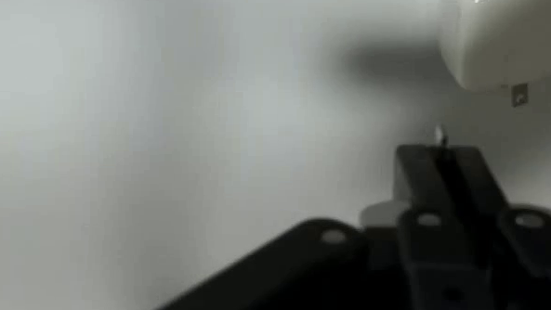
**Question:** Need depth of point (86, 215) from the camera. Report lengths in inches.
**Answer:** Approx. 11.4 in

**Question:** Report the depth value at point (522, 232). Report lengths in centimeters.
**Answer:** Approx. 12.3 cm

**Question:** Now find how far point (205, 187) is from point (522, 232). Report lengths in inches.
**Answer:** Approx. 7.2 in

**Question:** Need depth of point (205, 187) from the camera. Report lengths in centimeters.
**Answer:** Approx. 29.0 cm

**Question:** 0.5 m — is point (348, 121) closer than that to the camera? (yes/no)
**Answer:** Yes

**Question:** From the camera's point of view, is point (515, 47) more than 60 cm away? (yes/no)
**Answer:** No

